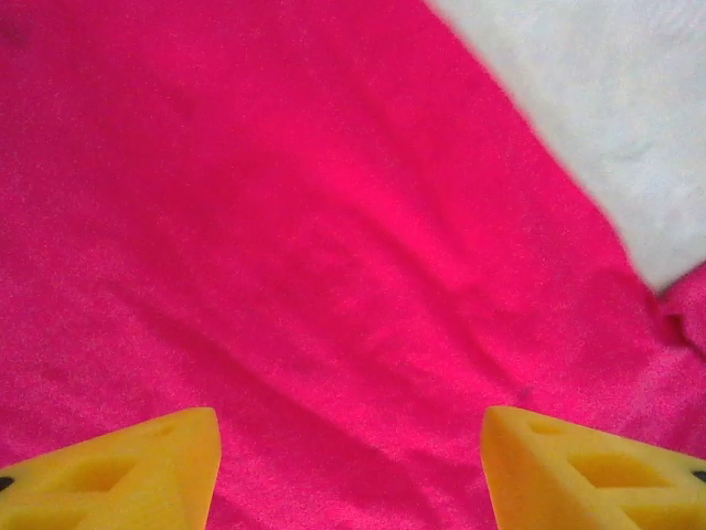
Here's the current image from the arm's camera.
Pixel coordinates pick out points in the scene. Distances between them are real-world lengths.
Please determine how far apart point (68,366) and point (612,82) are. No need to be exact. 325 millimeters
Who's farther from the camera here, point (68,366) or point (399,327)? point (399,327)
Looking at this photo, would you say point (622,22) is nearer to the camera than point (406,433)? no
Tell me how far it is between point (399,327) and point (406,433). No need to be exact. 59 millimeters
If I'm looking through this camera, how far away is point (676,131)? No need to be exact. 304 millimeters
Given point (612,82) and point (285,262), return the one farther from the camera. point (612,82)
